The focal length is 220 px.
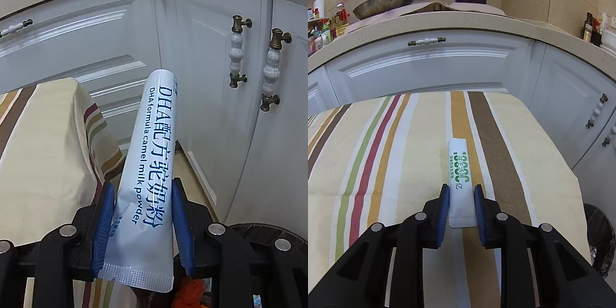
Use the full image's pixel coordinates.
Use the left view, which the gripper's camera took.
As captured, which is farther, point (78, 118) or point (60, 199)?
point (78, 118)

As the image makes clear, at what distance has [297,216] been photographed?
291 mm

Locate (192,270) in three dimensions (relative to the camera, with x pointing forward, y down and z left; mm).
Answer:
(67, 39, -13)

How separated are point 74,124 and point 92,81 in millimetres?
438

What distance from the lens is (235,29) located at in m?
0.258

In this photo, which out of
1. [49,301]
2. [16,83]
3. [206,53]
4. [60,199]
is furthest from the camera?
[16,83]

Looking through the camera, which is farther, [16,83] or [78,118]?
[16,83]

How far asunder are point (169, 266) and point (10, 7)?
2.011 ft

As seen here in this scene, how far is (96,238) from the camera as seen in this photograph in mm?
77

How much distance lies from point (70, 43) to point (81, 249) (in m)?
0.592

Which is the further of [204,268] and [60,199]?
[60,199]

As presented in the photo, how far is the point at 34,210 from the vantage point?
0.155 metres

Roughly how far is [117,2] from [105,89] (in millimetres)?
270

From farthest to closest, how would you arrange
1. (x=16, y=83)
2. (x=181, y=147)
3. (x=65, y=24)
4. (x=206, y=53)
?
(x=181, y=147) > (x=16, y=83) > (x=65, y=24) > (x=206, y=53)

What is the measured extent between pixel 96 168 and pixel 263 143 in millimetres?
269

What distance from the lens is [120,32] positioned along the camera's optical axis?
0.545 meters

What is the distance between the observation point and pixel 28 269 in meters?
0.063

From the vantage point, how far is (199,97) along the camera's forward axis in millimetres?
548

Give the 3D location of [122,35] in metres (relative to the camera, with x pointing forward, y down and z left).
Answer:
(0.553, -0.329, 0.087)

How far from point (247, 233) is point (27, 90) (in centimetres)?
40.7

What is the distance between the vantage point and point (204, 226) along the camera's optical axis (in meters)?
0.085

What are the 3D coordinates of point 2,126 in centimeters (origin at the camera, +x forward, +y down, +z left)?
(24.5, -3.2, 19.9)

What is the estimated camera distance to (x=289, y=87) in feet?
0.797
